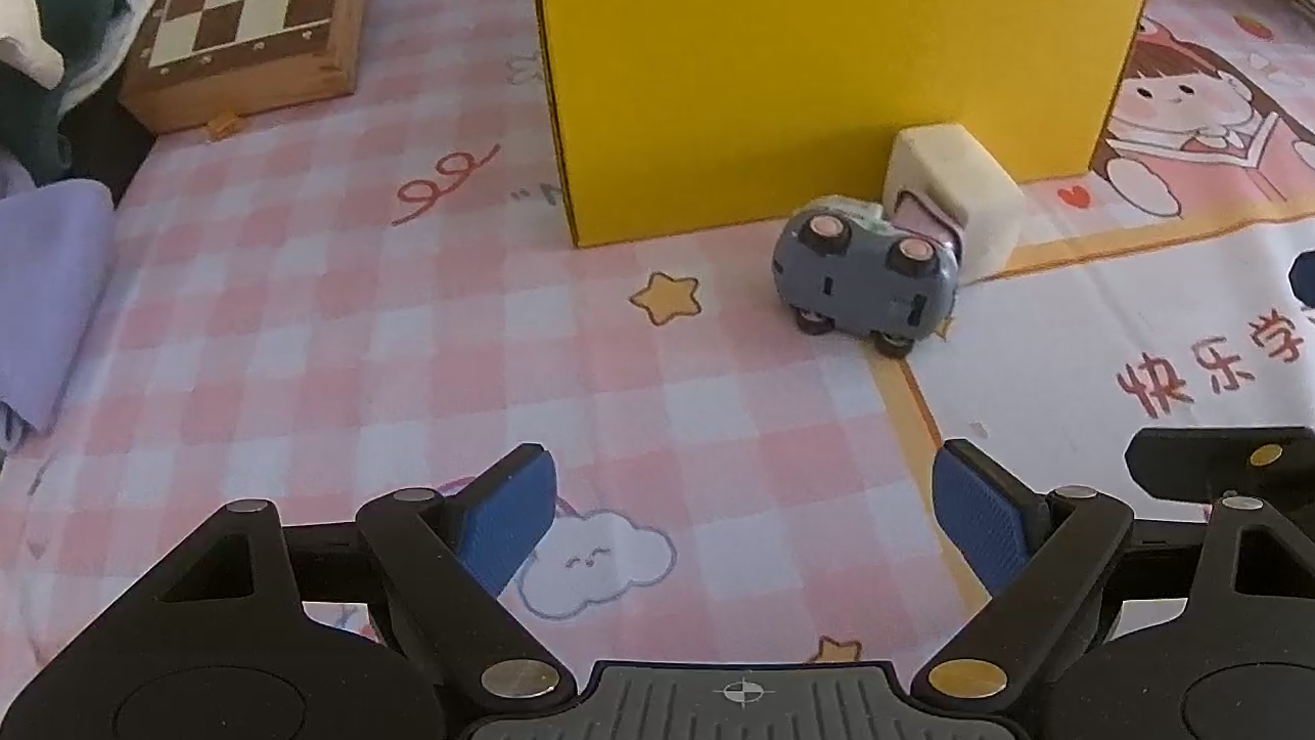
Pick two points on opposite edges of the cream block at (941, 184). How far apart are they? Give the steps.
True span: about 6.1 cm
Edges: (894, 141), (1013, 251)
Span in pixels = sqrt((1013 - 894)^2 + (251 - 141)^2) = 162 px
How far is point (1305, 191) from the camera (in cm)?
34.3
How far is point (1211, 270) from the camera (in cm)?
29.4
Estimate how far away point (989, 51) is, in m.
0.273
